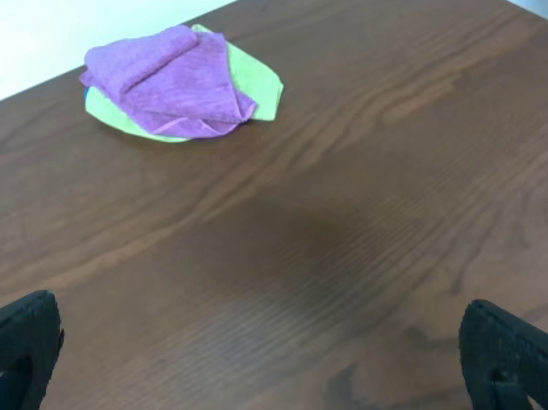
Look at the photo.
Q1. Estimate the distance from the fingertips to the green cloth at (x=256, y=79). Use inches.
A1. 16.5

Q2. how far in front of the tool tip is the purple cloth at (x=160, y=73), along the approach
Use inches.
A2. 15.2

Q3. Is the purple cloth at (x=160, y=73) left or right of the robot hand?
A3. left

